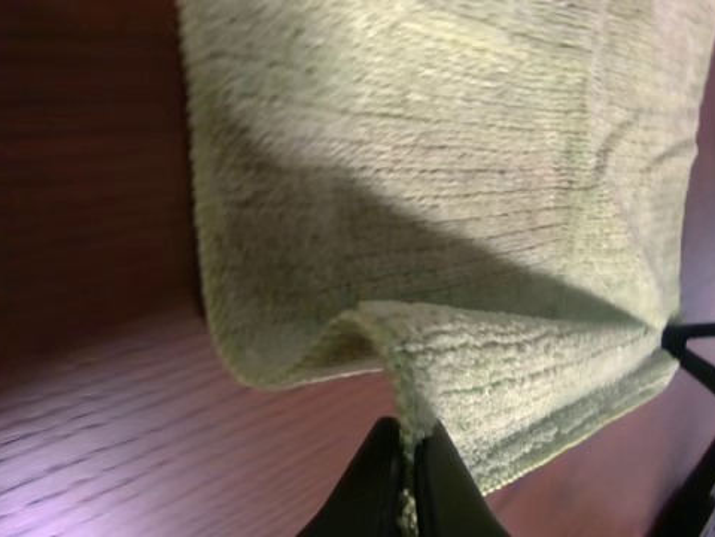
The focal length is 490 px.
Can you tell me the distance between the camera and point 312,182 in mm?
121

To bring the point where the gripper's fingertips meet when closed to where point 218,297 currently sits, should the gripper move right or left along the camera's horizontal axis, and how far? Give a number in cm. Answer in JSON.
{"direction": "left", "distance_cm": 3.9}

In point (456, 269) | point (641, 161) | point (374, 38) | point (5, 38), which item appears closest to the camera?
point (5, 38)

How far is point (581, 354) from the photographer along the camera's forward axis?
21.9cm

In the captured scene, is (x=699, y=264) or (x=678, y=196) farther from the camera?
(x=699, y=264)

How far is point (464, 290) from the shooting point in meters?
0.165

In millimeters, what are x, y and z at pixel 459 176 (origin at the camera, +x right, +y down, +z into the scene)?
(33, -29, 152)

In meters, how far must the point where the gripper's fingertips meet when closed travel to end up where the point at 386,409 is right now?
0.059

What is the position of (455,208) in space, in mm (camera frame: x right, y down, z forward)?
(32, -19, 154)

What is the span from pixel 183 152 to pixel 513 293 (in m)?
0.129

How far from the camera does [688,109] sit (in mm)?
269

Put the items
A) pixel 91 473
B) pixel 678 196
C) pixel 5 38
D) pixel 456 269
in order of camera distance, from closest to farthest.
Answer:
1. pixel 5 38
2. pixel 91 473
3. pixel 456 269
4. pixel 678 196

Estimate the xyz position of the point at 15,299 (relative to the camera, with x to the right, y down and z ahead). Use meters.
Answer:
(-0.059, 0.005, 0.090)

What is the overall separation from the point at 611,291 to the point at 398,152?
16.0 centimetres

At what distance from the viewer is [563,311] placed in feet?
0.683

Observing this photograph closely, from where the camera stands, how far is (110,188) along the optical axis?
0.313 feet

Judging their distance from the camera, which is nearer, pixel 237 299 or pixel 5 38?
pixel 5 38

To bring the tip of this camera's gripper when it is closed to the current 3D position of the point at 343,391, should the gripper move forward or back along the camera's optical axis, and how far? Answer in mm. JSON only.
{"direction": "forward", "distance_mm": 46}

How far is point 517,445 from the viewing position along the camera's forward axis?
19.6 centimetres

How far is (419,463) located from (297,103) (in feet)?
0.276

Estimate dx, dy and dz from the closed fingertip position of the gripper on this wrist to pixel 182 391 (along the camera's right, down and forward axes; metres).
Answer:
(-0.047, -0.007, 0.016)

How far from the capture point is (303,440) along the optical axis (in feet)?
0.439

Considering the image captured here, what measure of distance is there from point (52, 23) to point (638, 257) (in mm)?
263

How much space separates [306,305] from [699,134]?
11.80 inches

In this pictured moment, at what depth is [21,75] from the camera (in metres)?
0.084

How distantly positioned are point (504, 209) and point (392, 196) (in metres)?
0.054
